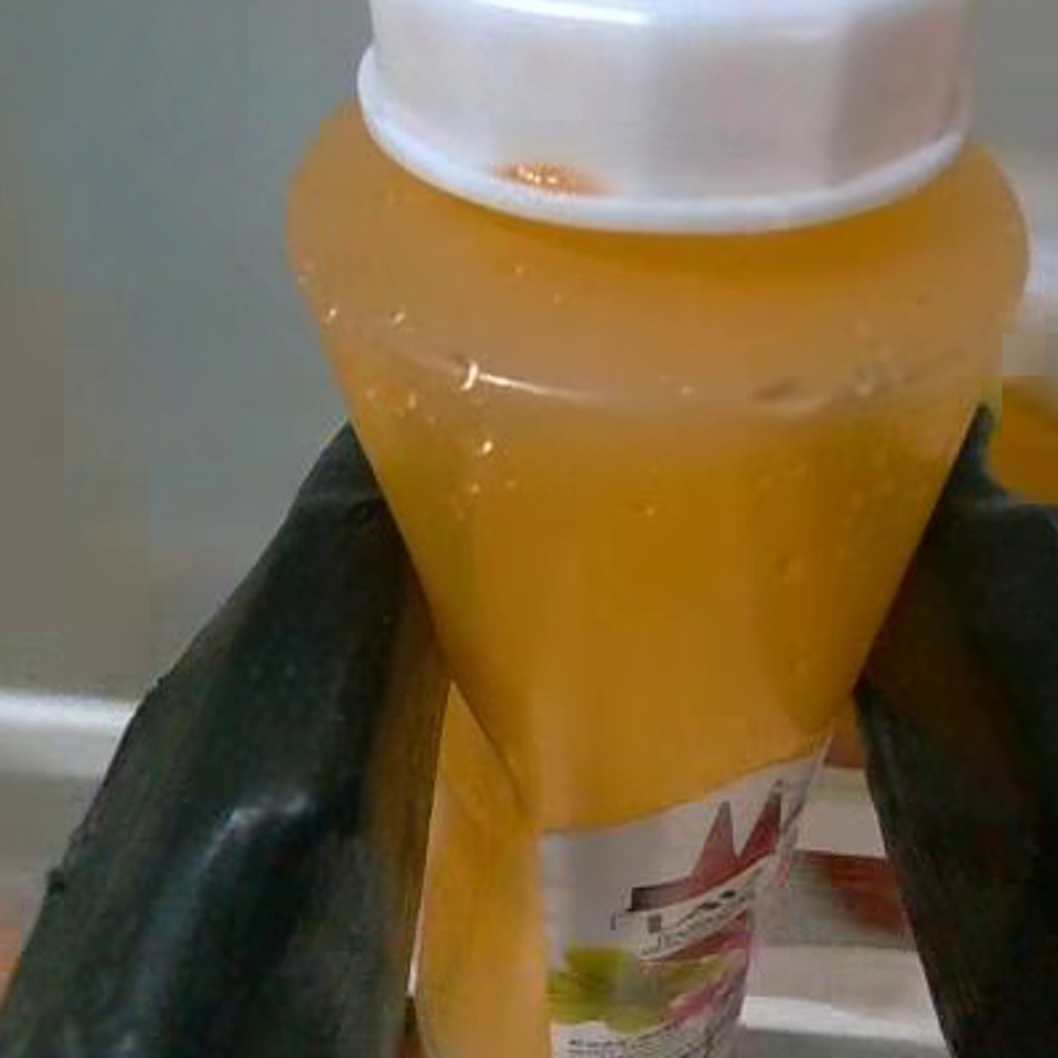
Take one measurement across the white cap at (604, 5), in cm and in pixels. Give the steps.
Physical span ≈ 3.4 cm
Edge pixels: (371, 5), (966, 5)
Span in pixels = 966 − 371 = 595 px
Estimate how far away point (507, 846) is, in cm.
9.1
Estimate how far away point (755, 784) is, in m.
0.081
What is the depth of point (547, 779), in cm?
8.0
